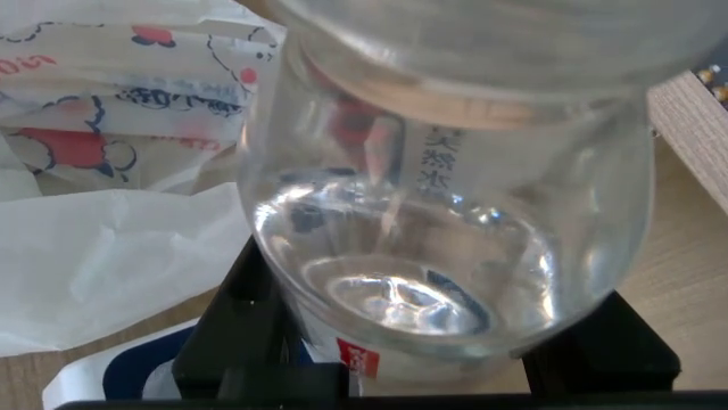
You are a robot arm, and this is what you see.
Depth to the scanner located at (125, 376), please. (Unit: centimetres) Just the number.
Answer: 15.1
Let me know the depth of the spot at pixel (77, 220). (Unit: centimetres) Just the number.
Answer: 14.9
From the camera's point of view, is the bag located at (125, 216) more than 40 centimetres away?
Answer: no
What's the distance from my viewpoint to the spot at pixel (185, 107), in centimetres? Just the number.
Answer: 29.9
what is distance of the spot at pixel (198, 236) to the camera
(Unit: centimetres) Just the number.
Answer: 18.4
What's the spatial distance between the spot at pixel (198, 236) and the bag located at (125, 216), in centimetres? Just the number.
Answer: 3.3
